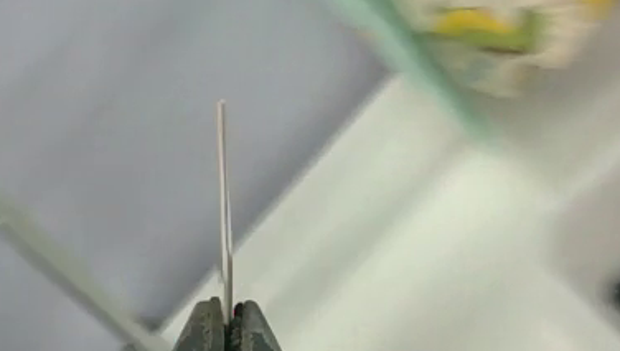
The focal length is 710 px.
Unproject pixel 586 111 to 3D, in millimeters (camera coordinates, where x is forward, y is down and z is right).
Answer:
(590, -49, 215)

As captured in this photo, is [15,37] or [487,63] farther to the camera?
[15,37]

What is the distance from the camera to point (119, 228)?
82.3 cm

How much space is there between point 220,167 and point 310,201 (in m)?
0.130

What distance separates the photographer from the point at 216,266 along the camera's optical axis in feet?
2.872

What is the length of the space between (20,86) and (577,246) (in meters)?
0.572

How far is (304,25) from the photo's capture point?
2.762 feet

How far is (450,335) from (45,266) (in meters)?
0.347

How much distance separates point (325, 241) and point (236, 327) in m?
0.590

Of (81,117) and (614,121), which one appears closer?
(614,121)

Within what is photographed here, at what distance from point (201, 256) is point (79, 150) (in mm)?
198

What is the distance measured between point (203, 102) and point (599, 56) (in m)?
0.410

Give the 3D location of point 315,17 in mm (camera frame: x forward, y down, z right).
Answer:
(844, -181, 4)

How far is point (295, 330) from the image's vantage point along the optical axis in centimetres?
64.6

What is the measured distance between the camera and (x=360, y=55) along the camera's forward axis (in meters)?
0.877

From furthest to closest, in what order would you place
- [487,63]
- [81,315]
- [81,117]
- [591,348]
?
[81,315]
[81,117]
[487,63]
[591,348]

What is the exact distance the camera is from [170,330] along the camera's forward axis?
0.811m

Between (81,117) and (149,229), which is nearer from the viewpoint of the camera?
(81,117)

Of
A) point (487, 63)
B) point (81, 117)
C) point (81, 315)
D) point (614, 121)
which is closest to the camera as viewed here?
point (487, 63)

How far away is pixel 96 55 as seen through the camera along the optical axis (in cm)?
76.3

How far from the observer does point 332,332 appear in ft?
1.996

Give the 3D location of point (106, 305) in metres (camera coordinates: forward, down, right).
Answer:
(0.642, 0.121, -0.190)

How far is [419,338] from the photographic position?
1.769 feet
